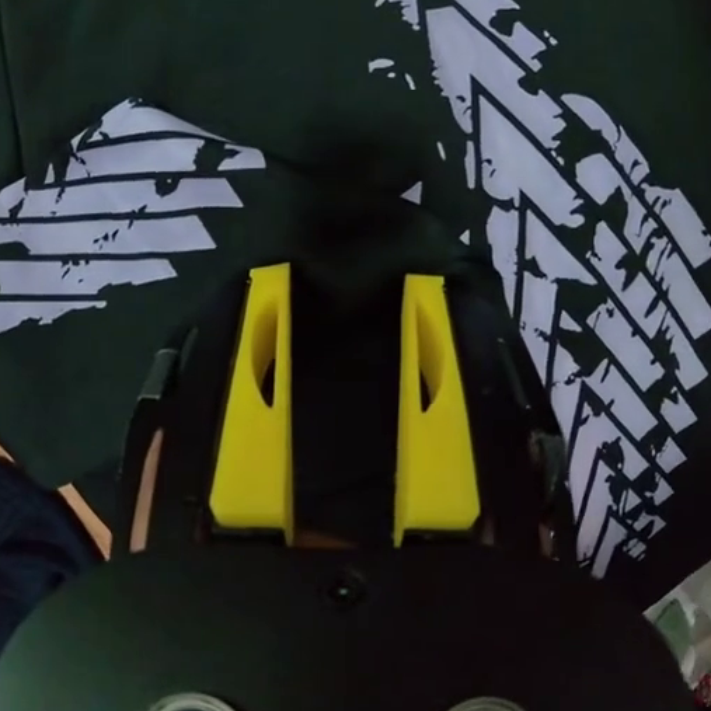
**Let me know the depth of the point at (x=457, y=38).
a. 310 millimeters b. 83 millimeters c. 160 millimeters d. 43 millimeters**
c

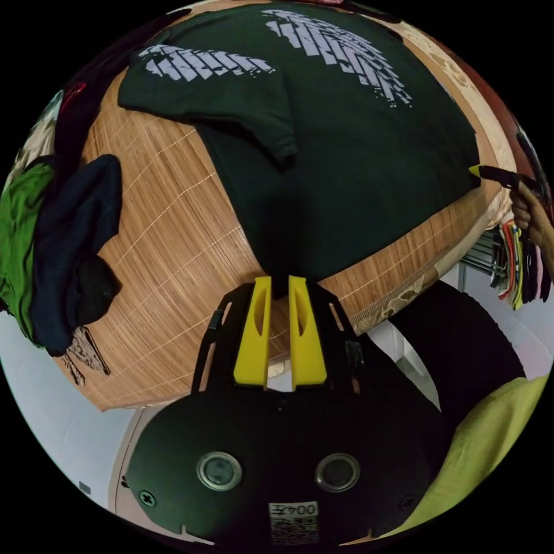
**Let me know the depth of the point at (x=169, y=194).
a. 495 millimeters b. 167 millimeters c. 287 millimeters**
b

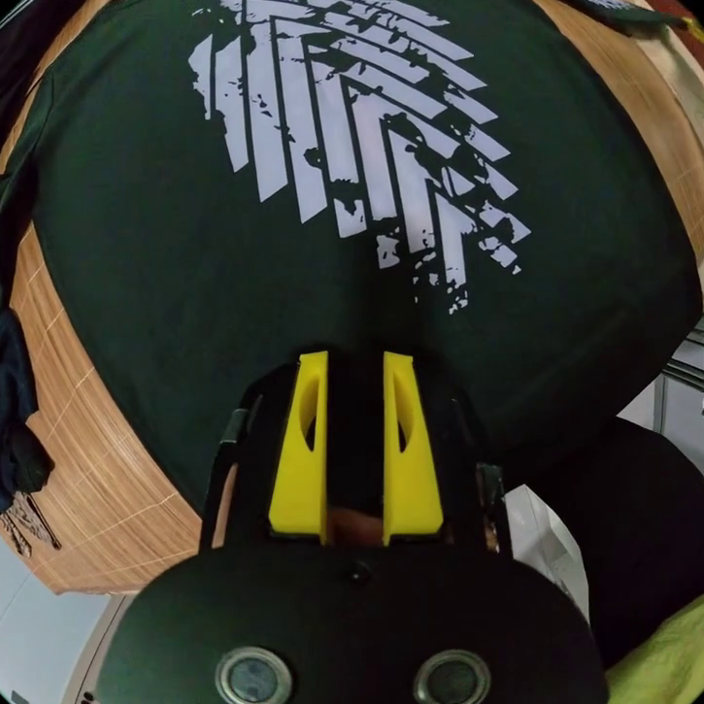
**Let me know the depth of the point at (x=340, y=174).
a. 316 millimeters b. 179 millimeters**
b

